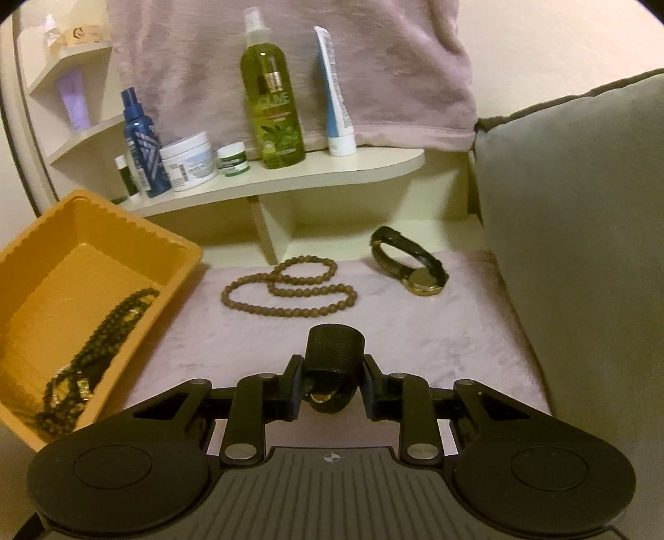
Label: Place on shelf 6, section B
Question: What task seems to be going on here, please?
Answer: The gripper seems to be holding a small dark-capped item above a cloth-covered surface, perhaps to move or place it.

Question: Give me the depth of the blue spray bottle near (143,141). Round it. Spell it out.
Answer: Thirty centimetres

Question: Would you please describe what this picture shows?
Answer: A black gripper holds a dark-capped item over a pinkish cloth with a string of brown beads and a watch on it, beside an orange basket, a grey cushion and a shelf of toiletries.

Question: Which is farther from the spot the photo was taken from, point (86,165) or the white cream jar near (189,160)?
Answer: Point (86,165)

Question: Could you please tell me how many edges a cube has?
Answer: Twelve edges

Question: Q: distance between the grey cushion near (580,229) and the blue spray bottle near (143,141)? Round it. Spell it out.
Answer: Forty-four centimetres

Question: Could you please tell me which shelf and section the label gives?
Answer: The label gives shelf 6, section B.

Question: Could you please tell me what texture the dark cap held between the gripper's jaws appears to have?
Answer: Finely ridged or knurled

